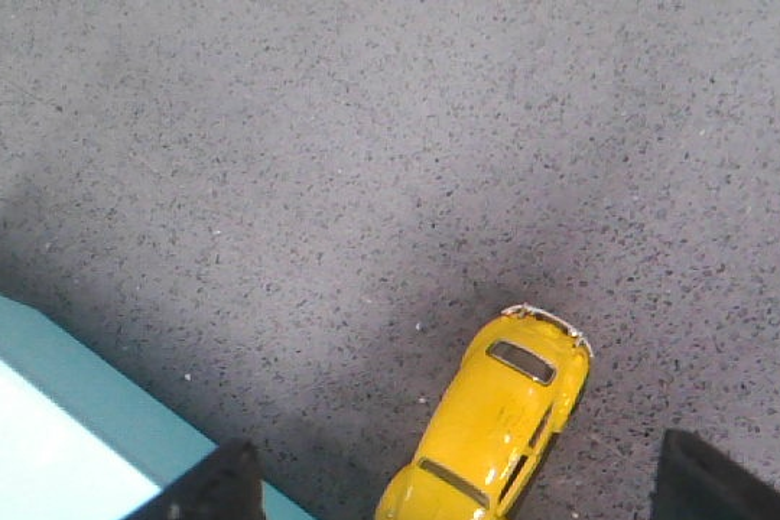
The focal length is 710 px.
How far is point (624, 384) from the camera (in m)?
0.281
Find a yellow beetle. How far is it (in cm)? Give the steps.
Position in the image: (445, 506)
Edge pixels: (435, 412), (535, 470)
Size in pixels = √((535 − 435)² + (470 − 412)²) = 116 px
Physical size ≈ 4.2 cm
Depth = focal length × physical size / size in pixels = 710 × 4.2 / 116 = 25.7 cm
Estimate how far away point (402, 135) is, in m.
0.322
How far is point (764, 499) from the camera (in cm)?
9.3
